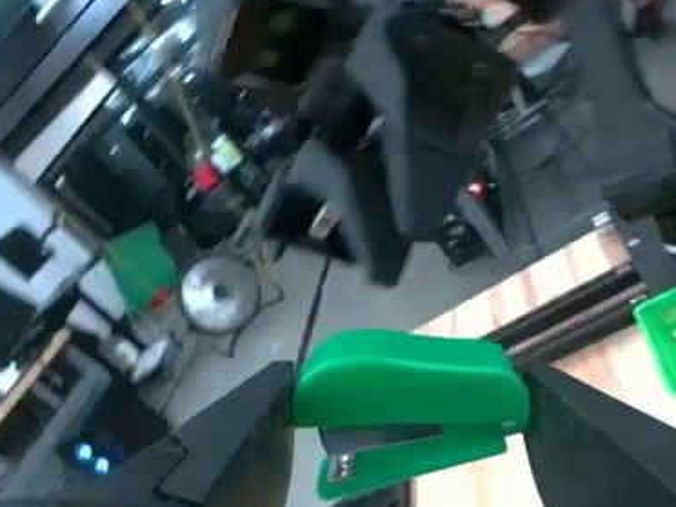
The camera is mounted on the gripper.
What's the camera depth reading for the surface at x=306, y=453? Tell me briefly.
Depth: 7.8 ft.
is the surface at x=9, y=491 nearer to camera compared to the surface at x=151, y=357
yep
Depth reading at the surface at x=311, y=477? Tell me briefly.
The depth is 7.3 ft.
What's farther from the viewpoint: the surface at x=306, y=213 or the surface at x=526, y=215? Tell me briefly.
Farther: the surface at x=526, y=215
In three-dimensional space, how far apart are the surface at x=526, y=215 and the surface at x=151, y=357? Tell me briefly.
My estimate is 9.5 ft.
